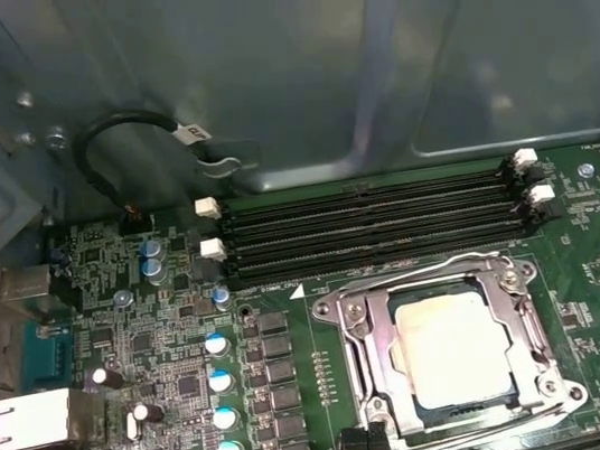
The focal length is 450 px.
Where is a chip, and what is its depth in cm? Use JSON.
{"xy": [277, 346], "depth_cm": 17.6}
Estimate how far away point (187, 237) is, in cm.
20.0
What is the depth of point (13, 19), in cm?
11.7
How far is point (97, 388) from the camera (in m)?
0.172
